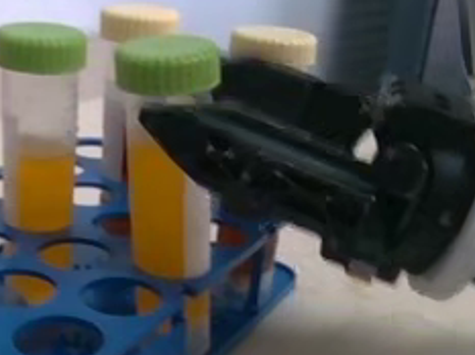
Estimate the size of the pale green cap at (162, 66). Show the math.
True size ≈ 3.2 cm
Edges: (115, 66), (219, 66)
Size in pixels = 219 − 115 = 104 px
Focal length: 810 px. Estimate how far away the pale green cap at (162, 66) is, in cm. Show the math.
Distance from the camera = focal length × true size / size in pixels = 810 × 3.2 / 104 = 24.9 cm
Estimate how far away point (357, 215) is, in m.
0.24
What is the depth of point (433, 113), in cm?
23.9
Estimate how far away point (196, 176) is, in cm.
25.6
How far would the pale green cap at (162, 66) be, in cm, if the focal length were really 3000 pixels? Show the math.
Distance from the camera = focal length × true size / size in pixels = 3000 × 3.2 / 104 = 92.3 cm
